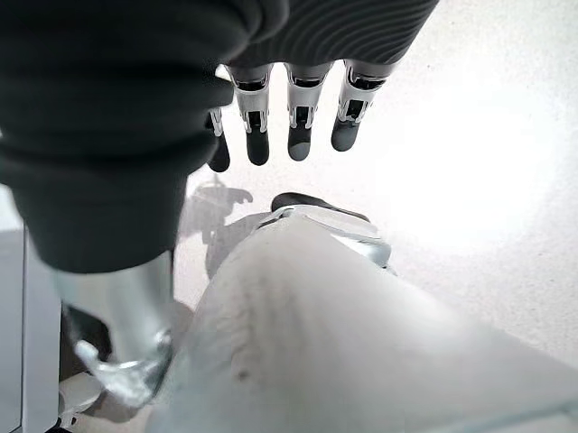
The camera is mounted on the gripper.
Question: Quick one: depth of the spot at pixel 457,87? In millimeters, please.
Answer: 495 mm

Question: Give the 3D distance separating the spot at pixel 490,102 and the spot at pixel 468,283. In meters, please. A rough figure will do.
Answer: 0.33 m

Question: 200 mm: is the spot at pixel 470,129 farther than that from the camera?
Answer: yes

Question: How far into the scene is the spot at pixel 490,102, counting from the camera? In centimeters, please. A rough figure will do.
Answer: 48 cm

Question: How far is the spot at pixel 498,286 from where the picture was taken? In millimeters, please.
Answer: 514 mm

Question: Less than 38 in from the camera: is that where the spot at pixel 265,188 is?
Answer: yes

